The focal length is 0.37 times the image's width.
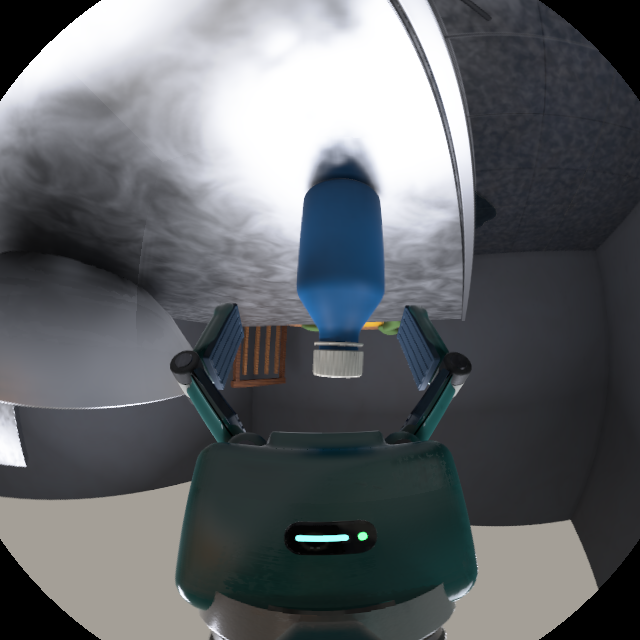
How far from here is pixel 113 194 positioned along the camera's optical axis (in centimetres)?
12.5

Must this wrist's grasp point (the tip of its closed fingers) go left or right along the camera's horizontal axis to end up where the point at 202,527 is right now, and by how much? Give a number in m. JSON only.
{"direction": "left", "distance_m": 0.026}

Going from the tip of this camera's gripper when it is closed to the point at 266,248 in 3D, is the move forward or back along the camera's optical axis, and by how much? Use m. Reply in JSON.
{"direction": "forward", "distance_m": 0.127}

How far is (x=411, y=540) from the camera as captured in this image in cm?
3.1

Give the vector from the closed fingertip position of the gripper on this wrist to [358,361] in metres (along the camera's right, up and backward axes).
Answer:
(0.023, -0.025, -0.003)

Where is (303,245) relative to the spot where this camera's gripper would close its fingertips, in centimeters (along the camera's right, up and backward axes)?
(-1.1, 4.8, -0.9)

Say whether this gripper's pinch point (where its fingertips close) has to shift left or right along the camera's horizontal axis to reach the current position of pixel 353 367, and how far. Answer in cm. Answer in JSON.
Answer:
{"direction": "right", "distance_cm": 1.9}

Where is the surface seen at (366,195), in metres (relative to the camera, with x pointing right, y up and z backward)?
(0.031, 0.083, -0.139)

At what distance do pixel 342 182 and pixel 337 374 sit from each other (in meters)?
0.12

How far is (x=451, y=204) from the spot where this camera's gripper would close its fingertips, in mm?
140

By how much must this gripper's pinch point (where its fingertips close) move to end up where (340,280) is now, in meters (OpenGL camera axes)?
(0.011, 0.022, 0.009)

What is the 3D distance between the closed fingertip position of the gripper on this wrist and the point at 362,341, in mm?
2181

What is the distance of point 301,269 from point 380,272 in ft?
0.16

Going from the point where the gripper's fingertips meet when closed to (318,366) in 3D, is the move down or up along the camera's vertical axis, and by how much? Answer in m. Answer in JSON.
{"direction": "down", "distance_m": 0.028}

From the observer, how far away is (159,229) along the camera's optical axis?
0.654ft

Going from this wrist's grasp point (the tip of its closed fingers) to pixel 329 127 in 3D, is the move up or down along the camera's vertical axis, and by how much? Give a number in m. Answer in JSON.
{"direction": "up", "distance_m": 0.104}

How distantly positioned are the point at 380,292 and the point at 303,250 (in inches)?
2.17

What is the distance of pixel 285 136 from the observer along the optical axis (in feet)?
0.34

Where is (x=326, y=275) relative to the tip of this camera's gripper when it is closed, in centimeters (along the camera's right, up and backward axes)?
(0.3, 2.5, 0.7)

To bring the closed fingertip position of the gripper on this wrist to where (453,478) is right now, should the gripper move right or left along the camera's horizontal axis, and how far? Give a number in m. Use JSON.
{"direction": "right", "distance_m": 0.032}
